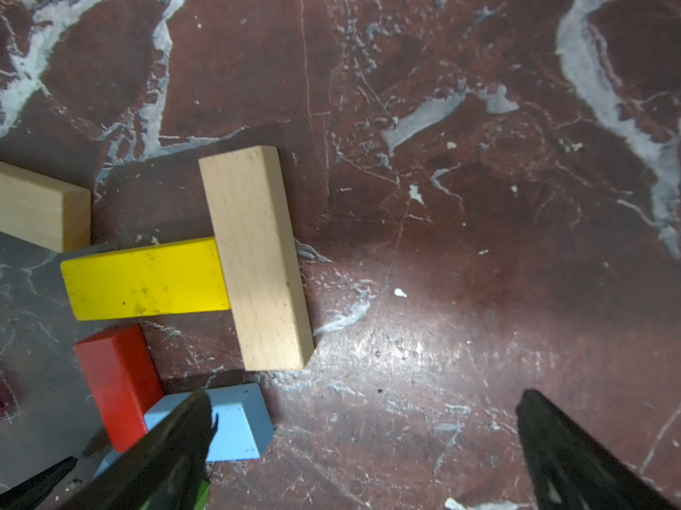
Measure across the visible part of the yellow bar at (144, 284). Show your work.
Physical size ≈ 3.0 cm
Opposite edges: (140, 248), (149, 315)
Size in pixels = √((149 − 140)² + (315 − 248)²) = 68 px
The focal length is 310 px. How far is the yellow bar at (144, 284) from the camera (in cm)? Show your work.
Distance from the camera = focal length × physical size / size in pixels = 310 × 3.0 / 68 = 13.7 cm
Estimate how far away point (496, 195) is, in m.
0.12
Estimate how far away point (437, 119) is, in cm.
11.9
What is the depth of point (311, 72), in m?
0.13
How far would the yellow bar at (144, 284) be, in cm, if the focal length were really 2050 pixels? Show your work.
Distance from the camera = focal length × physical size / size in pixels = 2050 × 3.0 / 68 = 90.4 cm
